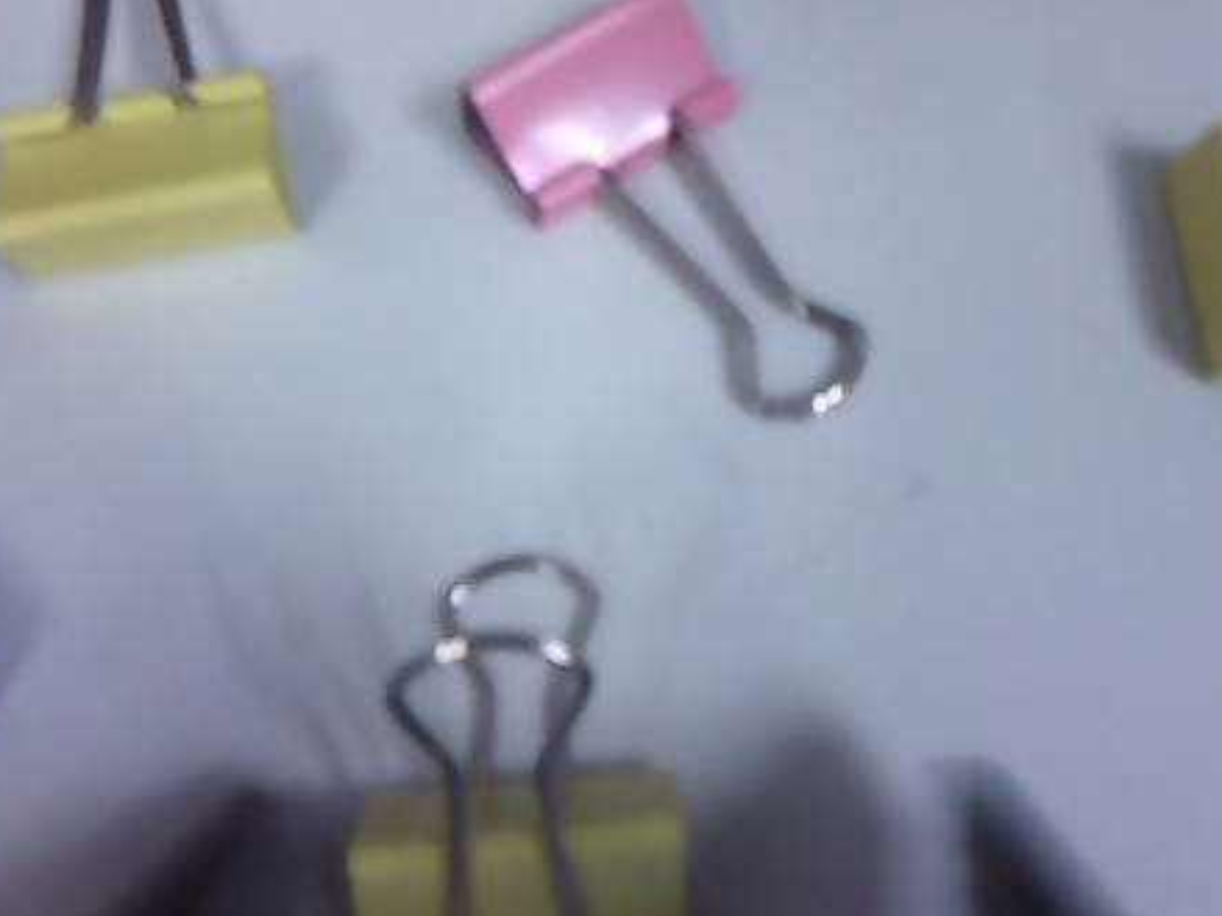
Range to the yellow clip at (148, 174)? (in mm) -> Roughly 116 mm.
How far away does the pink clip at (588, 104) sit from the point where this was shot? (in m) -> Roughly 0.125 m.
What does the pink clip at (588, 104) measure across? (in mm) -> Roughly 15 mm.
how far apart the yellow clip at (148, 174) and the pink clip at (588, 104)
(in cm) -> Roughly 4.1 cm.
